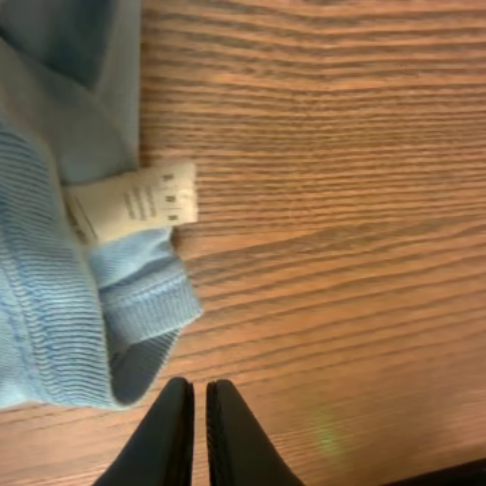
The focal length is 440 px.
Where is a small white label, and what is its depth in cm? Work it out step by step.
Location: (131, 203)
Endpoints: (72, 218), (195, 189)
Size in pixels = sqrt((195 - 72)^2 + (218 - 189)^2) = 126 px
Physical size: about 3.8 cm
Depth = focal length * physical size / size in pixels = 440 * 3.8 / 126 = 13.3 cm
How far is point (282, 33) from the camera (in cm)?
11.9
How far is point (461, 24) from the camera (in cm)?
13.1
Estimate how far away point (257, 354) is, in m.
0.185
